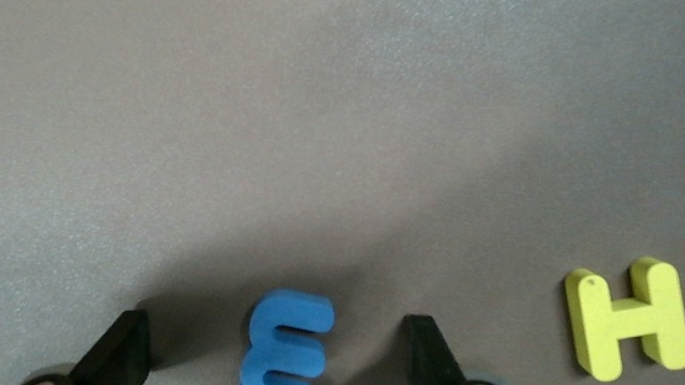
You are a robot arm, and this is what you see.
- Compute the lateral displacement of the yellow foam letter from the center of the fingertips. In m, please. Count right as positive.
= 0.110
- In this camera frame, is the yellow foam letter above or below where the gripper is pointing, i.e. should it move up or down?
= up
